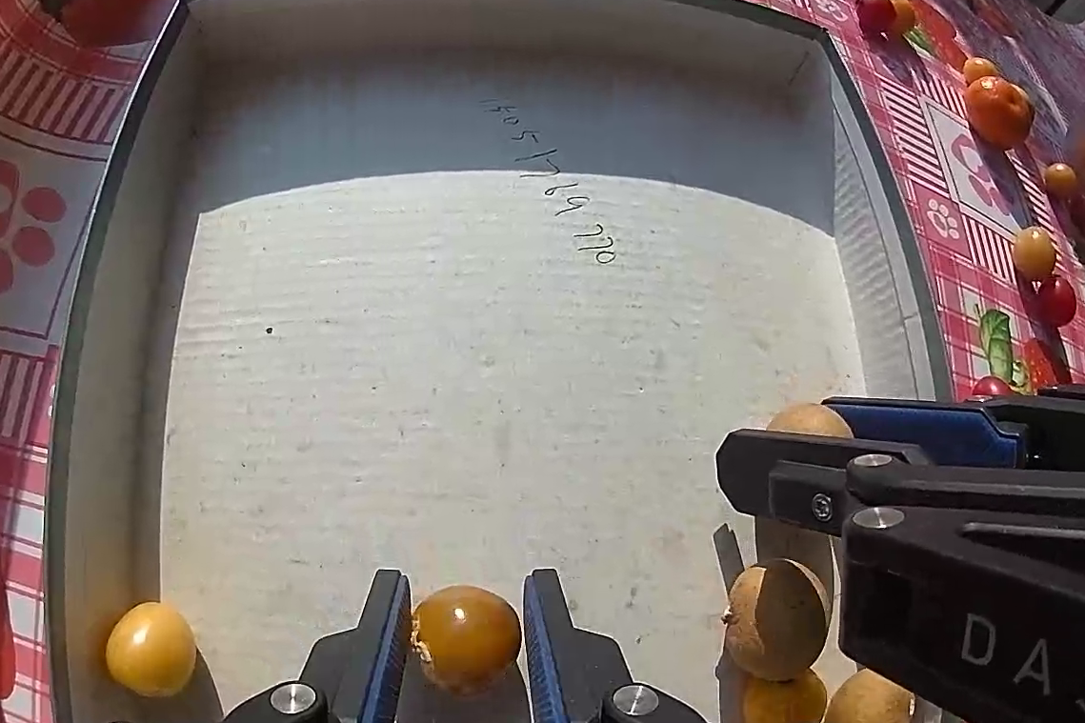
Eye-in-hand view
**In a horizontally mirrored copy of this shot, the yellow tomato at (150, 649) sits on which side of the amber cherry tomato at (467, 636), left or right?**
right

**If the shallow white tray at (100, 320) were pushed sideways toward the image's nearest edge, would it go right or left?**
left

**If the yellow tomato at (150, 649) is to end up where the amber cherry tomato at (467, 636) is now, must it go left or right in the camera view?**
right

